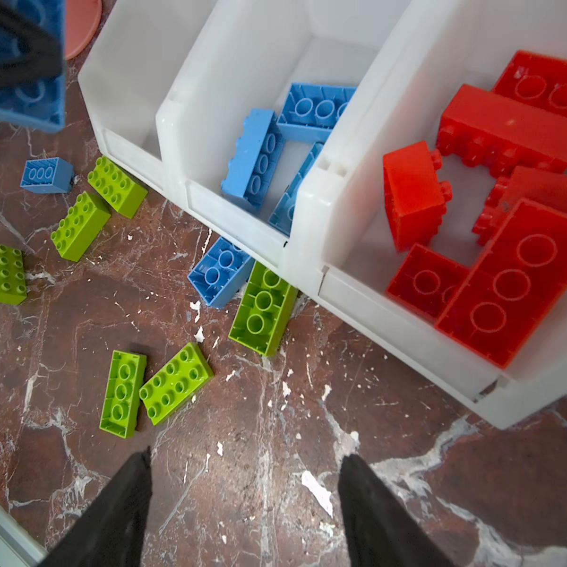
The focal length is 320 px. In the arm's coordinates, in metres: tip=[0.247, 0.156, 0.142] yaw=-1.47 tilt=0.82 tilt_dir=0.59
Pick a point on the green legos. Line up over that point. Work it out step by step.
Green legos: pixel (123, 393)
Going straight down, the gripper lands at: (329, 411)
Error right in the picture ≈ -0.177 m
Error up in the picture ≈ 0.008 m
Picture right, in the arm's axes = (cos(yaw), sin(yaw)) = (cos(-1.47), sin(-1.47)) = (0.101, -0.995)
Picture up, in the arm's axes = (-sin(yaw), cos(yaw)) = (0.995, 0.101)
Move = error right × picture right + error up × picture up = -0.177 × (0.101, -0.995) + 0.008 × (0.995, 0.101) = (-0.010, 0.177) m
Goal = tip + move = (0.247, 0.156) + (-0.010, 0.177) = (0.237, 0.333) m
Length of the move = √((-0.010)² + 0.177²) = 0.177 m
Already lined up (within 0.02 m)? 0.177 ≥ 0.02, so no
